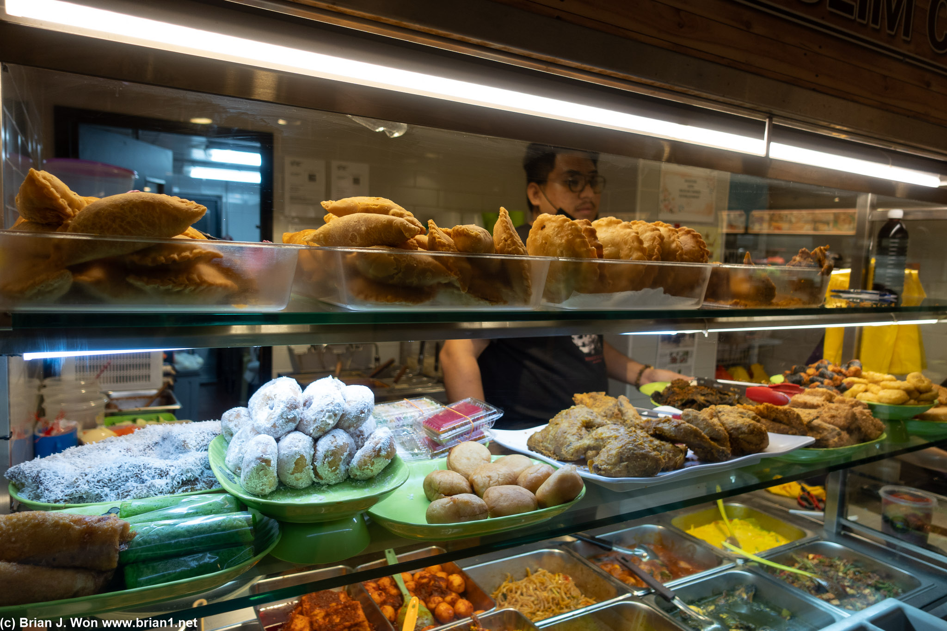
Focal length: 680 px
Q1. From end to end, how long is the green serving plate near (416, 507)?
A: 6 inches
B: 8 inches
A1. B: 8 inches

